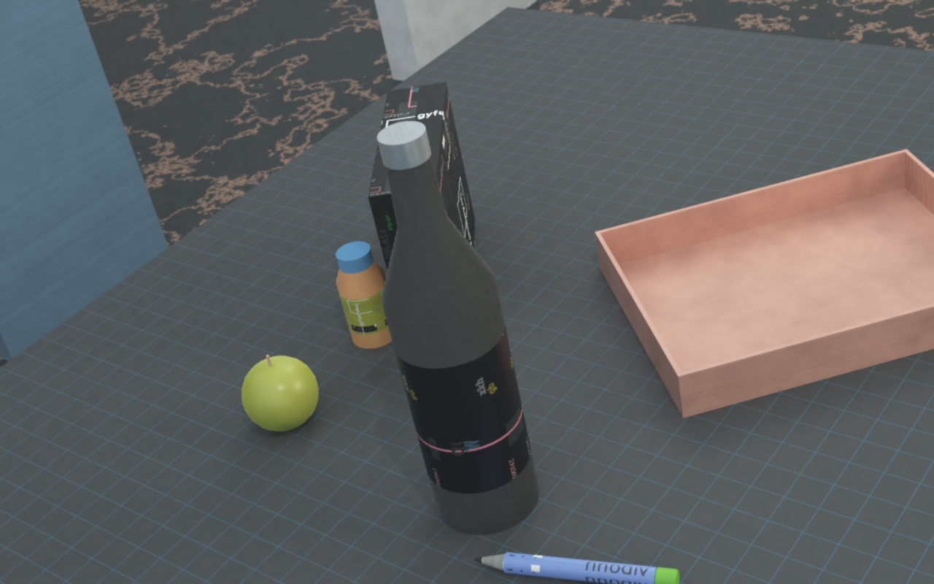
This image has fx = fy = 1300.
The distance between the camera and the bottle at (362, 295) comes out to 110.1 cm.
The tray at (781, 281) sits 109.7 cm from the camera.
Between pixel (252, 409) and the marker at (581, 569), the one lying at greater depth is pixel (252, 409).
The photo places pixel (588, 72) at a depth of 151.3 cm.
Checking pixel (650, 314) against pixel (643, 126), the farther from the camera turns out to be pixel (643, 126).
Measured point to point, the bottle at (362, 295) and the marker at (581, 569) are 34.5 cm apart.
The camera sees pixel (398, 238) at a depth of 81.7 cm.
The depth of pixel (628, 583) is 84.6 cm.
